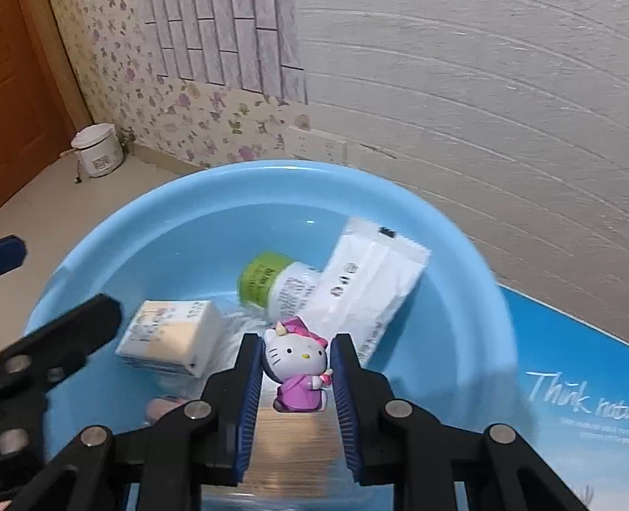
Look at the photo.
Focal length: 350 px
Query: I want to know how far the light blue basin at pixel (112, 260) is from the white sachet at pixel (373, 283). (in cm)
Result: about 16.9 centimetres
Query: I want to know how far the green-capped white bottle at pixel (273, 286) is from the surface at (192, 439). (in cm)
Result: about 15.5 centimetres
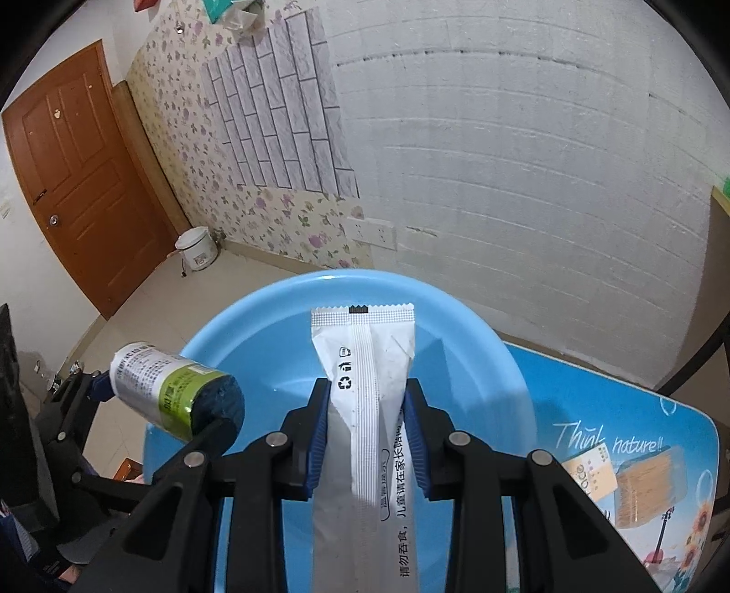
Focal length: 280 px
Query: I want to know how far the surface at (295, 316) is from the surface at (261, 376). (in cm)
Result: about 6.6 centimetres
Query: I want to know how far the surface at (187, 217) is from the surface at (390, 519). (in cm)
Result: about 221.9 centimetres
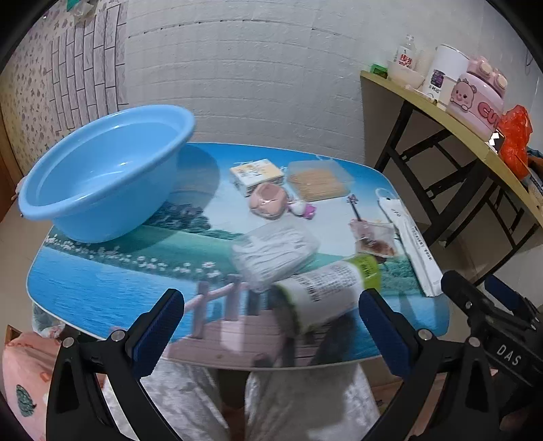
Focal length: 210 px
Query: I want to know how far the green-banded packet at pixel (326, 292) is from the surface at (428, 198). (in cm)
Result: about 49.8 centimetres
Query: I want to know how far the surface at (294, 178) is from the surface at (250, 298). (in cm)
Result: about 18.9 centimetres
